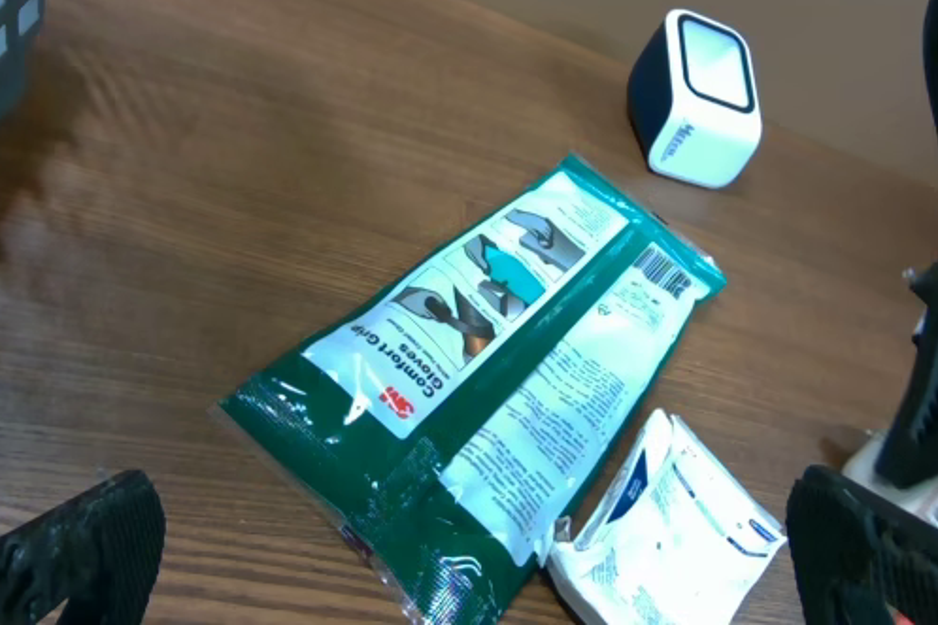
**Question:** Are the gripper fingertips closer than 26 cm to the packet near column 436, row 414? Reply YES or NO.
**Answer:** YES

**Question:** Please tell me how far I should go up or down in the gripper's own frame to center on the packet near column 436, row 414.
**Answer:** 9.8 cm down

